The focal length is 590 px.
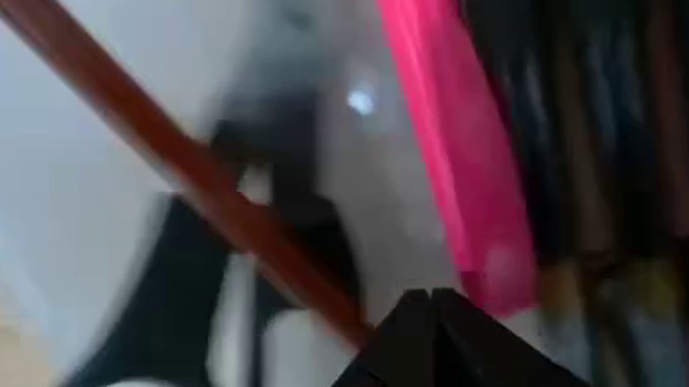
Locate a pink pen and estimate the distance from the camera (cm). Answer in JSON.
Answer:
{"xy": [442, 89], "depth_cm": 9.5}

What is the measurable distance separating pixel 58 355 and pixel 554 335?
6.11 inches

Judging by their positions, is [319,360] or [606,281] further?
[319,360]

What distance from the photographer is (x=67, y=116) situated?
142mm

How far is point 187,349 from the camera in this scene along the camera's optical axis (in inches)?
5.58

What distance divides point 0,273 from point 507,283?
158 millimetres

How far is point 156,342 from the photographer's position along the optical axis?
0.473ft

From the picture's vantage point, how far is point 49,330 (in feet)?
0.611

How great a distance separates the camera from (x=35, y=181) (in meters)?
0.157

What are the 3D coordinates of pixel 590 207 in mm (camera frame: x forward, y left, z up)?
(102, -44, -2)

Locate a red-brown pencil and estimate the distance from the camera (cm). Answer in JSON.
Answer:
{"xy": [330, 293], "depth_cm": 13.0}

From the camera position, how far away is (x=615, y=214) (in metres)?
0.100

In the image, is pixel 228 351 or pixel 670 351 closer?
pixel 670 351

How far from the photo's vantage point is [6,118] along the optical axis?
0.495ft

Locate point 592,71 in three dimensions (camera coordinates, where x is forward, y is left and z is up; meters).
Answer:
(0.094, -0.041, 0.020)

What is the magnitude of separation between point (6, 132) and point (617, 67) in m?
0.144

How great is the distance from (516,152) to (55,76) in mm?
105

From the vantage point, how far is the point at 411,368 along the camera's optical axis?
0.239 feet

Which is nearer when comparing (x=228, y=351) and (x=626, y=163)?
(x=626, y=163)
